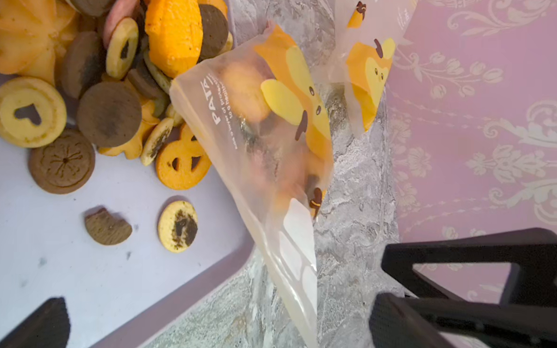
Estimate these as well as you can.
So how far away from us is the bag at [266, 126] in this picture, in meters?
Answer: Close to 0.201 m.
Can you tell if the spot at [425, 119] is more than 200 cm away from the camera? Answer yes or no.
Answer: no
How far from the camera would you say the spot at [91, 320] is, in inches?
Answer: Around 6.4 in.
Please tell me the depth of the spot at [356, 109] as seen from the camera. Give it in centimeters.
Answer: Maybe 41.0 cm.
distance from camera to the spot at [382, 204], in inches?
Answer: Around 21.6 in.
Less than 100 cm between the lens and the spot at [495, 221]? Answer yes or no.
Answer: yes
